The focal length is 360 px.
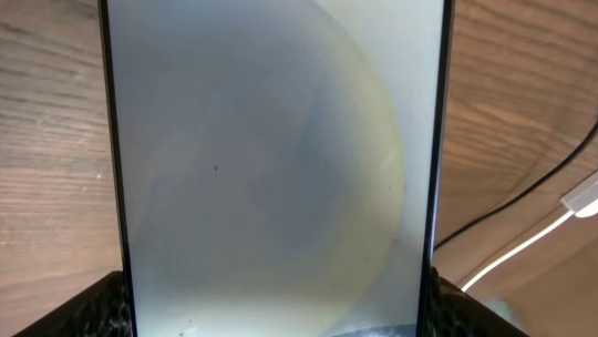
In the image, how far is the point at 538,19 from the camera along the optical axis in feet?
0.633

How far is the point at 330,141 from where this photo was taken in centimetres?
8.1

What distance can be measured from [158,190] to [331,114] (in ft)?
0.140

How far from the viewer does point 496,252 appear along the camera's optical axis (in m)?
0.524

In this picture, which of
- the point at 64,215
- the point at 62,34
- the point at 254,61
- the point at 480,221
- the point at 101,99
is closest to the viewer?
the point at 254,61

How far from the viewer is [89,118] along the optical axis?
138mm

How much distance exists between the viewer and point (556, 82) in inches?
9.69

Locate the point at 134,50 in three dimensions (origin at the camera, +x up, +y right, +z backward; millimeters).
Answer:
(25, -35, -73)

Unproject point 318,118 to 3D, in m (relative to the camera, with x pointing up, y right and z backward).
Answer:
(0.011, 0.004, -0.079)

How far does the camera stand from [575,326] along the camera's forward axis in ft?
2.539

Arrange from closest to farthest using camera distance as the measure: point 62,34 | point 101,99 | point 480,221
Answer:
point 62,34 → point 101,99 → point 480,221

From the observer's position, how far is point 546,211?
0.464 m

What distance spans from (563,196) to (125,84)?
0.511 m

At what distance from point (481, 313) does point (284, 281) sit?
0.042 metres

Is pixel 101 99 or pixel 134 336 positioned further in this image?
pixel 101 99

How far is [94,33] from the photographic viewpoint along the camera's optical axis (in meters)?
0.116

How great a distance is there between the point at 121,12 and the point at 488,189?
0.345 m

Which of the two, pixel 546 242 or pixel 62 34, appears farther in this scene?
pixel 546 242

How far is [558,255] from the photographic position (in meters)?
0.727

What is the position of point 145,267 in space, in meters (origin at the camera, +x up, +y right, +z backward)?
(-0.024, -0.036, -0.084)

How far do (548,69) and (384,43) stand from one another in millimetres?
211

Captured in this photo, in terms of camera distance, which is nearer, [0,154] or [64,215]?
[0,154]
